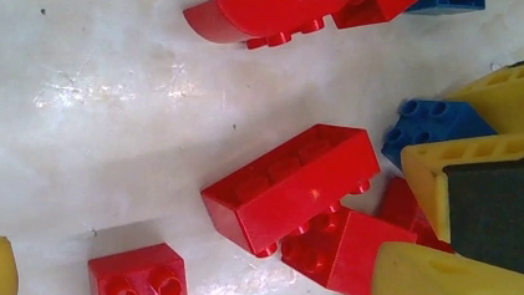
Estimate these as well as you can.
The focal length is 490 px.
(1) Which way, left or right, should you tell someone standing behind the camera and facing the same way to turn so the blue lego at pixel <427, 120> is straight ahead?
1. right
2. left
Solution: 1.
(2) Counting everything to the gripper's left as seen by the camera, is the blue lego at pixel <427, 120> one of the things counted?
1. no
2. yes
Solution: 1.
